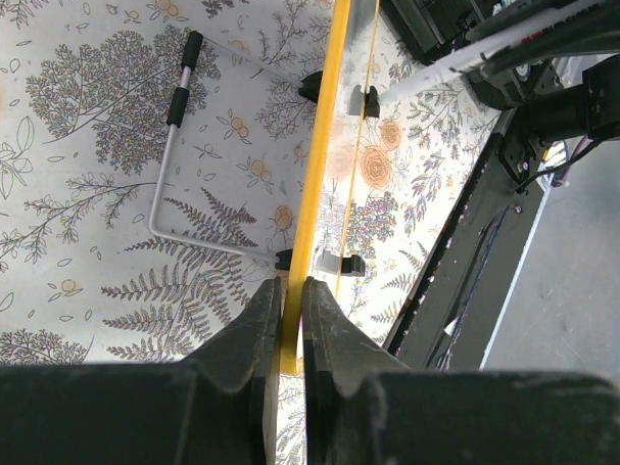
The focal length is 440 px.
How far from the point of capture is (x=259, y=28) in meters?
0.35

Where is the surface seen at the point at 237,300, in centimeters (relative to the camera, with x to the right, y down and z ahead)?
(-5.4, 5.1, 32.6)

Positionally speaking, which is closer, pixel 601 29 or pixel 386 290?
pixel 601 29

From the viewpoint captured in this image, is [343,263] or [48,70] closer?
[48,70]

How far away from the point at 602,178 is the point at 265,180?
0.63 m

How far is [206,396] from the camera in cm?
4.2

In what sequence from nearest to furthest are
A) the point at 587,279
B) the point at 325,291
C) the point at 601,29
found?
the point at 325,291
the point at 601,29
the point at 587,279

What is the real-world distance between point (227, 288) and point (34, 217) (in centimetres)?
13.2

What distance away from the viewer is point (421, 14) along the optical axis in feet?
1.43

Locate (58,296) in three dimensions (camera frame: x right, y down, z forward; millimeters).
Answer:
(-150, 38, 257)

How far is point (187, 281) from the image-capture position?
30.5cm

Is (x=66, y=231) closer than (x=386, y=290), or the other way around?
(x=66, y=231)

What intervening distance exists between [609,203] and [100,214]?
2.525ft

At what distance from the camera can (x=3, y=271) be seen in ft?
0.80

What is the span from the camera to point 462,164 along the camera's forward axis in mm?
499

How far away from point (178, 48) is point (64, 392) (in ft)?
1.06

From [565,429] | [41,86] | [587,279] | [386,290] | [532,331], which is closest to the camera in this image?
[565,429]

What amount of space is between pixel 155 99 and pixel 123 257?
0.360 ft

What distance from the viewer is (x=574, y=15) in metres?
0.17

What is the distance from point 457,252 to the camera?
48.2 centimetres

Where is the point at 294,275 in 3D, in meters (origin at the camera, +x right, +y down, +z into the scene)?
(-0.005, 0.014, 0.140)

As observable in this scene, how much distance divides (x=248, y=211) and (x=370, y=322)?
0.16m

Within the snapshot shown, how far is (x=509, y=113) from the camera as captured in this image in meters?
0.55
